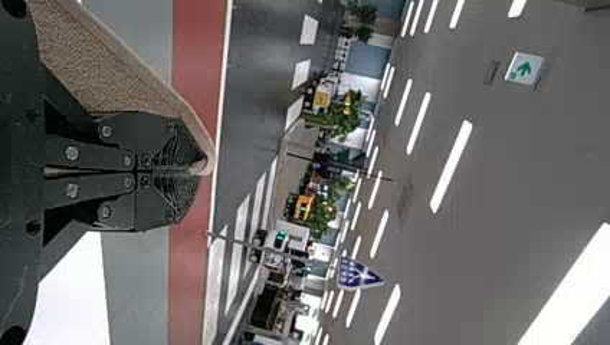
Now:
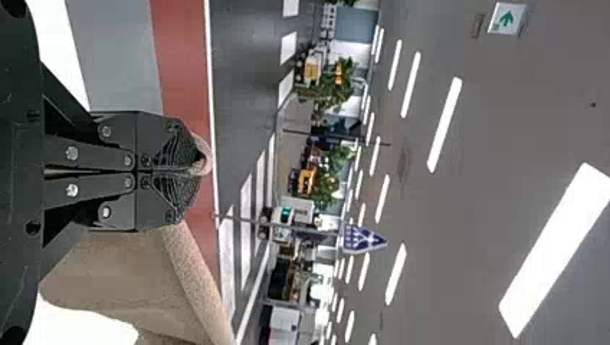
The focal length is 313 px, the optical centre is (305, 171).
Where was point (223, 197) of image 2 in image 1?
[218, 216]
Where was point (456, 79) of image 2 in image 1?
[466, 122]
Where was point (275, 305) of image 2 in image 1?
[257, 333]
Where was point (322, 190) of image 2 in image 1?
[319, 218]
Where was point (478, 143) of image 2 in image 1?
[486, 188]
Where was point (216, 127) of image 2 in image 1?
[221, 143]
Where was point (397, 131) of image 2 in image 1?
[401, 167]
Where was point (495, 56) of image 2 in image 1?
[509, 104]
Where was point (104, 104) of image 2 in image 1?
[112, 106]
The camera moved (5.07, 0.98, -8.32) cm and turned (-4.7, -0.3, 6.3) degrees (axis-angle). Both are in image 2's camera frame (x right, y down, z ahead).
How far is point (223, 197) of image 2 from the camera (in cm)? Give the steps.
Same point in image 1: (218, 216)
Lens distortion: small
With the camera's turn undone = (218, 216) rotated by (4.7, 0.3, -6.3) degrees = (225, 199)
Disparity in x = 225 - 223 = 2 px, too small to triangulate
Depth: about 399.1 cm
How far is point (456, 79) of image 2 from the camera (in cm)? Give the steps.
Same point in image 1: (466, 122)
Lens distortion: small
With the camera's turn undone = (466, 122) rotated by (4.7, 0.3, -6.3) degrees = (463, 77)
Disparity in x = 463 - 456 = 7 px, too small to triangulate
Depth: about 381.3 cm
